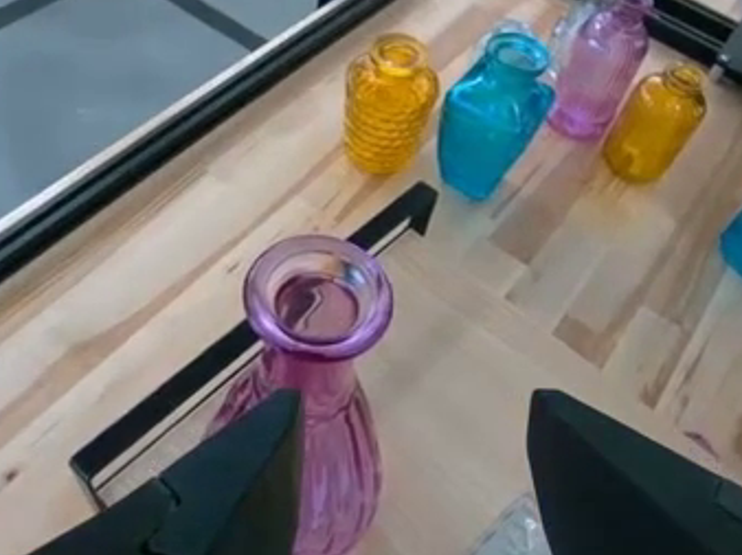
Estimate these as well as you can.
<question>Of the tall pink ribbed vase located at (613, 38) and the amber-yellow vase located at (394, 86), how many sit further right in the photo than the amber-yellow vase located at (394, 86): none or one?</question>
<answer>One.</answer>
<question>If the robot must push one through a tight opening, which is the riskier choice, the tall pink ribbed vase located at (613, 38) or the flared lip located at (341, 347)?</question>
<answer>The tall pink ribbed vase.</answer>
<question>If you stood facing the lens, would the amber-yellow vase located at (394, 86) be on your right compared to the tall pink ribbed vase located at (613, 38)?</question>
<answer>Yes.</answer>
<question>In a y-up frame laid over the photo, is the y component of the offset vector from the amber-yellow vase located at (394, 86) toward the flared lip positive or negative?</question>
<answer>Negative.</answer>
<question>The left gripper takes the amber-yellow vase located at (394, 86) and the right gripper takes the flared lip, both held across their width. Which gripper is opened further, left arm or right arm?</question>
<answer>Left arm.</answer>
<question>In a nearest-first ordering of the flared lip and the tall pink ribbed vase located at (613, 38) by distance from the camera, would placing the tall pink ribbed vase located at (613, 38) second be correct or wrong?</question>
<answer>Correct.</answer>
